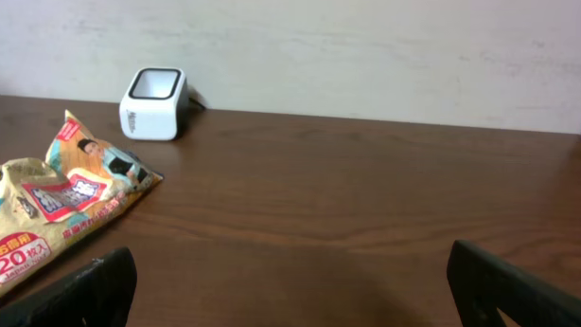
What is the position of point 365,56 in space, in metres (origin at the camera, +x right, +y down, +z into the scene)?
(0.131, -0.187, 0.536)

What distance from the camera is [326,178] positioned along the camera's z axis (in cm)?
41.8

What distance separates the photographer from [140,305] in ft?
0.823

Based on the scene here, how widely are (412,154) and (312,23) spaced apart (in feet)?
0.893

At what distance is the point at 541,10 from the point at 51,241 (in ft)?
2.357

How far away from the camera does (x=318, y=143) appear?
502 millimetres

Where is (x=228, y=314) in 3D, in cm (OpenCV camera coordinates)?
(-5.0, 12.2, 24.8)

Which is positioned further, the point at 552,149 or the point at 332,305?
the point at 552,149

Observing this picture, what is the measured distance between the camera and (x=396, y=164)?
1.504 feet

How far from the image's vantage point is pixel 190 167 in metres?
0.428

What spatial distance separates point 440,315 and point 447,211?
148 mm

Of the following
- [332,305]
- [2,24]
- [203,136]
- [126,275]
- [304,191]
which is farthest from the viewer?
[2,24]

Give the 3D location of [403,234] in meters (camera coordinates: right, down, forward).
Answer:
(0.122, 0.077, 0.334)

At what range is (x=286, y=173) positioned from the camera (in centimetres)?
42.5

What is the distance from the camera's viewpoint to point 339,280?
282 mm

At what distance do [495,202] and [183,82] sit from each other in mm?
488

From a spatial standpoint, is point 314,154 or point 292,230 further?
point 314,154

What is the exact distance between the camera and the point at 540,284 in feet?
0.224

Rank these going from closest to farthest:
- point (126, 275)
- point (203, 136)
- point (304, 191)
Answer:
point (126, 275), point (304, 191), point (203, 136)

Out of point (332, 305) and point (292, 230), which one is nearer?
point (332, 305)

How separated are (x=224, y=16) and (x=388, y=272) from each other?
466 mm

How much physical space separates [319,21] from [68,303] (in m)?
0.530

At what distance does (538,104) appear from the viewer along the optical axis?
56.2 cm
